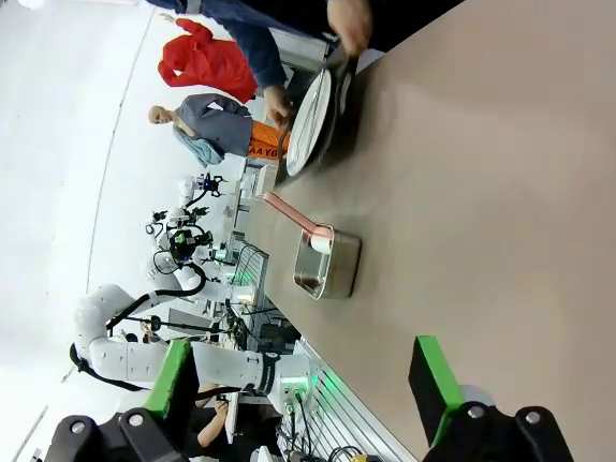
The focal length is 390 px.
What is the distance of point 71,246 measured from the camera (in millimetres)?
3899

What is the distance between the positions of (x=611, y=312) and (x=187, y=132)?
3270 millimetres

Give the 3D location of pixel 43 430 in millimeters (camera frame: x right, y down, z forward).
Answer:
(-2670, 1972, 2895)

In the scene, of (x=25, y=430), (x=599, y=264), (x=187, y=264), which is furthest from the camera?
(x=25, y=430)

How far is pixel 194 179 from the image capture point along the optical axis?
2555 millimetres

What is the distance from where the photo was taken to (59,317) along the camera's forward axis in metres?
3.907

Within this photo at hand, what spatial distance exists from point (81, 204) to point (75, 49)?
1858mm

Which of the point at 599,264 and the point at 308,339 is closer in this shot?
the point at 599,264

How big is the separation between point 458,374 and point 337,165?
21.94 inches

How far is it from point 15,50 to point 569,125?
5.280 m

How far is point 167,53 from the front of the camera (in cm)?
290.0

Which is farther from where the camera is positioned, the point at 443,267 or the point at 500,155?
the point at 443,267

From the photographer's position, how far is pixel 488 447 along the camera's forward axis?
88 millimetres

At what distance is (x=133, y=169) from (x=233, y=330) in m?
2.609

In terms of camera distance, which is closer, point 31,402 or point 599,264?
point 599,264

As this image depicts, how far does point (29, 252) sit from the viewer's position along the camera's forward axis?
3.707 m

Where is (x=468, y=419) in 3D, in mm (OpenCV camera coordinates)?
(44, 52, 93)

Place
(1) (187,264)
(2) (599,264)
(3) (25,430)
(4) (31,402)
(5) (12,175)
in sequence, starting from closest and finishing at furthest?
(2) (599,264) → (1) (187,264) → (3) (25,430) → (4) (31,402) → (5) (12,175)

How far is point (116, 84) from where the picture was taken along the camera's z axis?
390.3 cm

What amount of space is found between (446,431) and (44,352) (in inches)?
203.54

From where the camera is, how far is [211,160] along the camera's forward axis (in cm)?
324.1

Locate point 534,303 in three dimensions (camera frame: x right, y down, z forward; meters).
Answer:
(0.197, 0.062, 0.295)

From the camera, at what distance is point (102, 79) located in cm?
383.7
